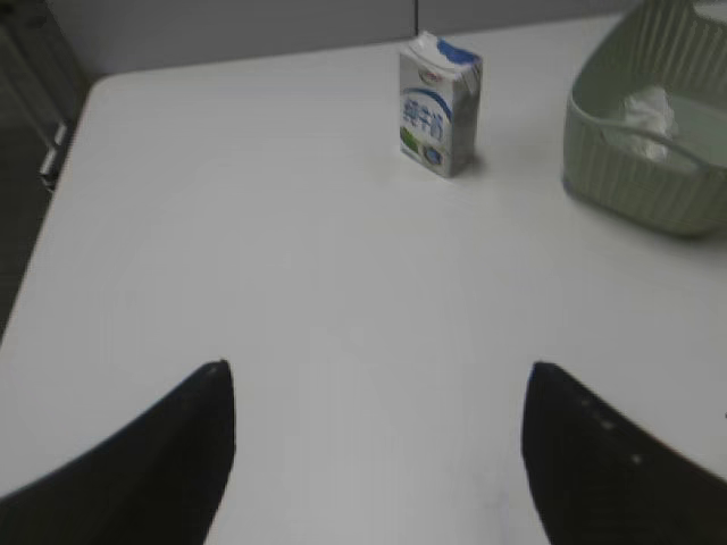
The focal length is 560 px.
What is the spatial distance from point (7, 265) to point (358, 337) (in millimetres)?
1324

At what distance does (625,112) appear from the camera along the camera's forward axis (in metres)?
0.544

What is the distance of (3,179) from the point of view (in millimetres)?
1598

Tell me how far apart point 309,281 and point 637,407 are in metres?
0.252

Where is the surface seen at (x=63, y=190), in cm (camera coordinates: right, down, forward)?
(-28.5, -6.0, 53.5)

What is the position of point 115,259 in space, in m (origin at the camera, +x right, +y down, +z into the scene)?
(-0.211, 0.005, 0.478)

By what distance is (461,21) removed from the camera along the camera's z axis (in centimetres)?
65.7

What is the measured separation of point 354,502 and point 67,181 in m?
0.409

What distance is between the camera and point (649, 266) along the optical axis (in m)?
0.445

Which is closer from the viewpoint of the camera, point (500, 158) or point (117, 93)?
point (500, 158)

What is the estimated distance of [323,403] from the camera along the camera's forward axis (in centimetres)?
38.6

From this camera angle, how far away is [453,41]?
0.660m

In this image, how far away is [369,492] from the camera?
13.71 inches

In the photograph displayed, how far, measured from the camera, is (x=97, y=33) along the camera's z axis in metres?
0.608

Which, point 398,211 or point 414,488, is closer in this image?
point 414,488

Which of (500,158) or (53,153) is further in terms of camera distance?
(53,153)

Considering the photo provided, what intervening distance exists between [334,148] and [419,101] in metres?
0.108

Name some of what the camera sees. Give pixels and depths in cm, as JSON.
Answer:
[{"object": "wad", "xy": [650, 110], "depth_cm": 54.2}, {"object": "basket", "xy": [636, 193], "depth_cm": 44.0}]
